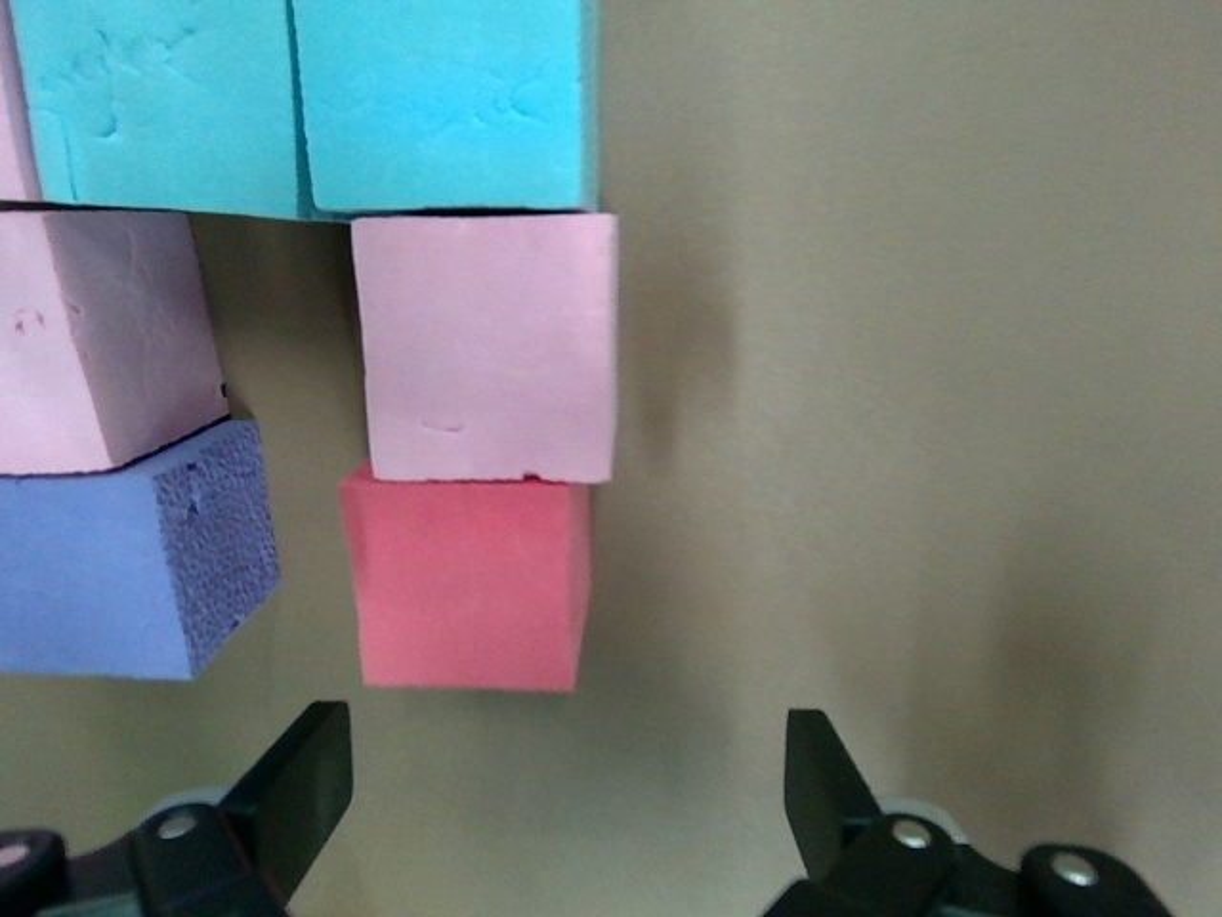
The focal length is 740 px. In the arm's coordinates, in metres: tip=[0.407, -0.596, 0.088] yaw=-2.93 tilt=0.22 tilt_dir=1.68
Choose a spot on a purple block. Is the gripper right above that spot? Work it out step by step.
Purple block: at (134, 568)
Going straight down, the gripper lands at: (582, 649)
Error right in the picture ≈ -0.118 m
Error up in the picture ≈ 0.027 m
Picture right, in the arm's axes = (cos(yaw), sin(yaw)) = (cos(-2.93), sin(-2.93)) = (-0.978, -0.210)
Picture up, in the arm's axes = (-sin(yaw), cos(yaw)) = (0.210, -0.978)
Move = error right × picture right + error up × picture up = -0.118 × (-0.978, -0.210) + 0.027 × (0.210, -0.978) = (0.121, -0.002) m
New position = tip + move = (0.407, -0.596) + (0.121, -0.002) = (0.528, -0.598) m
Length of the move = √(0.121² + (-0.002)²) = 0.121 m
Lined up (within 0.02 m)? 0.121 ≥ 0.02, so no
